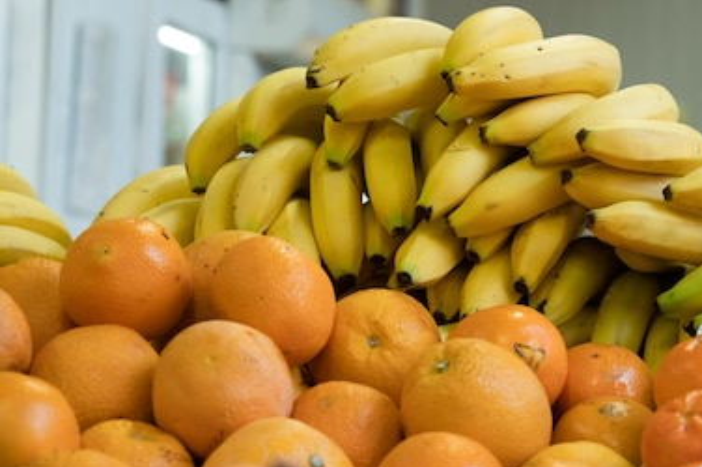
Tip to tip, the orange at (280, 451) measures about 0.08 m.
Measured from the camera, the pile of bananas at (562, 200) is 1.43 m away.
